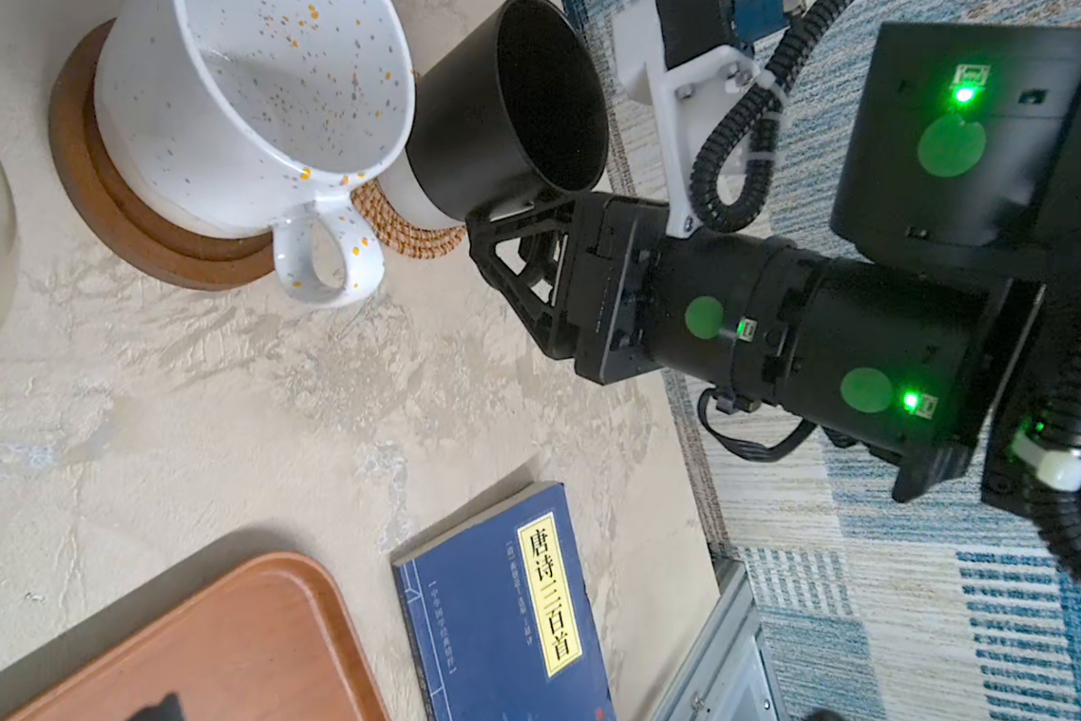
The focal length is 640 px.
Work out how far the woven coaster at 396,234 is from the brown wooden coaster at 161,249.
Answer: roughly 5.1 inches
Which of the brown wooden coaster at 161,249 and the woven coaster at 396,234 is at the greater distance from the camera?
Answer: the woven coaster
